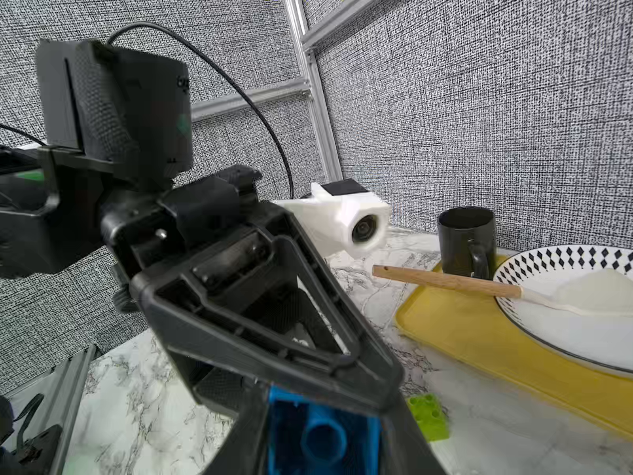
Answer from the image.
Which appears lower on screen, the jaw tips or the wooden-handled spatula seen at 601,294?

the jaw tips

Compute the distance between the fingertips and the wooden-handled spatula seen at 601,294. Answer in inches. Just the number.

16.5

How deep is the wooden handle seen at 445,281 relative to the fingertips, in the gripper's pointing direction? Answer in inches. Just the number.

8.1

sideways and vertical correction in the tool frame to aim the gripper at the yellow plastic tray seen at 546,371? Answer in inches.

right 9.5, down 6.5

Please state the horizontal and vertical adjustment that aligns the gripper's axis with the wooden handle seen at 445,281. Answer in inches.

right 6.1, down 4.4

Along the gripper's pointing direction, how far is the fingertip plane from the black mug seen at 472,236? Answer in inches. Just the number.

11.3

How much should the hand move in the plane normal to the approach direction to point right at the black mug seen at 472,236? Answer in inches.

right 8.9, down 3.8

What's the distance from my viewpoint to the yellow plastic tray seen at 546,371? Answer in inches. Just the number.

11.2

